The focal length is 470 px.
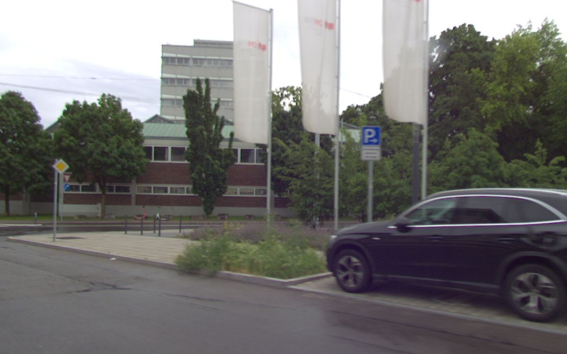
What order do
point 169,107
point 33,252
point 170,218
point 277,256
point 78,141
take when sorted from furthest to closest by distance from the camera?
1. point 169,107
2. point 78,141
3. point 170,218
4. point 33,252
5. point 277,256

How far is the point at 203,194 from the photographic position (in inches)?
1769

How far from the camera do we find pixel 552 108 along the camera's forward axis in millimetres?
44976

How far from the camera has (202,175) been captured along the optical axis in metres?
44.0

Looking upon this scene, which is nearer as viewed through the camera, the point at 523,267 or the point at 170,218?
the point at 523,267

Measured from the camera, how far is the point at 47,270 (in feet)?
35.0

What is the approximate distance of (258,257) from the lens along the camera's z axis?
9.63 m

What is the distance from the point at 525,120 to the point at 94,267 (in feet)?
143

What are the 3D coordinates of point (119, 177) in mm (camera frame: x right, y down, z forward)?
(-14380, 34, 42809)

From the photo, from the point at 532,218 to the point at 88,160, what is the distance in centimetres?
4090

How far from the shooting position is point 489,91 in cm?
4836

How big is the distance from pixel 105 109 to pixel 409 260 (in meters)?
42.3

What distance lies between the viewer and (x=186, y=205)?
164ft

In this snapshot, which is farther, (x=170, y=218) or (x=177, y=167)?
(x=177, y=167)

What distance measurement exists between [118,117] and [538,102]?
4198 cm

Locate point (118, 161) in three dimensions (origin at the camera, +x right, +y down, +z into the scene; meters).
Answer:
(-14.32, -1.29, 42.53)

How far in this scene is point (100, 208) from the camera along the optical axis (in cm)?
4946

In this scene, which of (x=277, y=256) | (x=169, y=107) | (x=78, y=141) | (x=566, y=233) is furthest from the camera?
(x=169, y=107)

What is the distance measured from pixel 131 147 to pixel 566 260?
41124 millimetres

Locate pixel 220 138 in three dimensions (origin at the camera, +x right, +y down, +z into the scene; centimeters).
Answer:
(-590, -357, 4606)

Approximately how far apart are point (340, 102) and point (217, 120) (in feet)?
101

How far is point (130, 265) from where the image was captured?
11374 millimetres

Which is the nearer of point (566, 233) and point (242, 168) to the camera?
point (566, 233)
